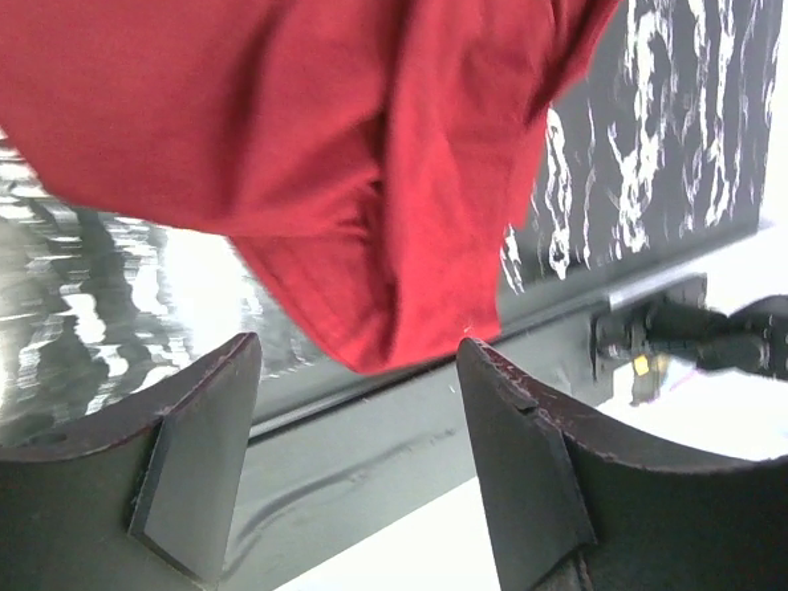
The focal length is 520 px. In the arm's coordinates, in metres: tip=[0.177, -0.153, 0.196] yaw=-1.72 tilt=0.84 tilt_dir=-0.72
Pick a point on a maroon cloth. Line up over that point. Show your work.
Maroon cloth: at (338, 114)
Spot straight below the gripper: (199, 262)
Offset right in the picture ≈ 0.084 m
Offset up in the picture ≈ 0.087 m
Picture right, in the arm's axes = (cos(yaw), sin(yaw)) = (cos(-1.72), sin(-1.72)) = (-0.149, -0.989)
Picture up, in the arm's axes = (-sin(yaw), cos(yaw)) = (0.989, -0.149)
Move = offset right * picture right + offset up * picture up = 0.084 * (-0.149, -0.989) + 0.087 * (0.989, -0.149) = (0.074, -0.096) m
Goal = tip + move = (0.177, -0.153) + (0.074, -0.096) = (0.251, -0.249) m
Distance to move = sqrt(0.074^2 + (-0.096)^2) = 0.121 m
Lined up already (within 0.02 m)? 0.121 >= 0.02, so no
